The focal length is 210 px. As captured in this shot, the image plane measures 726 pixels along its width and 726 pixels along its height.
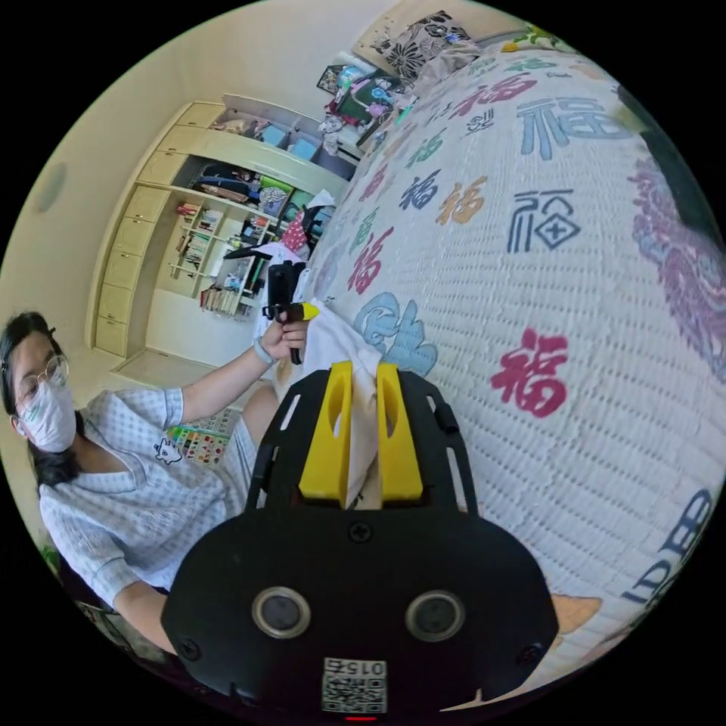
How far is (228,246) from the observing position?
2.106 meters

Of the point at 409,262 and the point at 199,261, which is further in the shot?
the point at 199,261

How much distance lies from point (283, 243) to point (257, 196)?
1357 mm

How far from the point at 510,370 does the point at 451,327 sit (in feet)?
0.196

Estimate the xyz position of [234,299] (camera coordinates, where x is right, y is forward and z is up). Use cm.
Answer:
(-137.9, 201.1, 75.7)

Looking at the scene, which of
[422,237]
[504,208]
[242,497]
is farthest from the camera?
[242,497]

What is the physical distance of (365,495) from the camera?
182 mm

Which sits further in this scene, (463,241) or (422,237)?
(422,237)

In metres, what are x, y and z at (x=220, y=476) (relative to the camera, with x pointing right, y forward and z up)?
(-0.394, 0.477, -0.301)

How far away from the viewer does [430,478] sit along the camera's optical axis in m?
0.062

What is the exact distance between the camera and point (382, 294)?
0.247 m

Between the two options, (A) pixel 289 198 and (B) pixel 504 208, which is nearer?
(B) pixel 504 208

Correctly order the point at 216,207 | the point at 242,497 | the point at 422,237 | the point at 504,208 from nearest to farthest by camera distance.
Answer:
the point at 504,208, the point at 422,237, the point at 242,497, the point at 216,207

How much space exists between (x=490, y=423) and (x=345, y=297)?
298 millimetres

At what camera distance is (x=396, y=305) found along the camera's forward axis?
0.217 m

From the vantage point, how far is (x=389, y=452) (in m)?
0.070

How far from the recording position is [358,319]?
0.918 feet

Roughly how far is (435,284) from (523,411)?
0.130 m

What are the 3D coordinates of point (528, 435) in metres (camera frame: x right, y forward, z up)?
(0.088, 0.088, -0.035)

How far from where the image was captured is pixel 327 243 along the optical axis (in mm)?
658

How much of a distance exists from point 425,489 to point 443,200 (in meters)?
0.273

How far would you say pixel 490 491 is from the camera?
3.77 inches

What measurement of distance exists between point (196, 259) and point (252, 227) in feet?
2.715
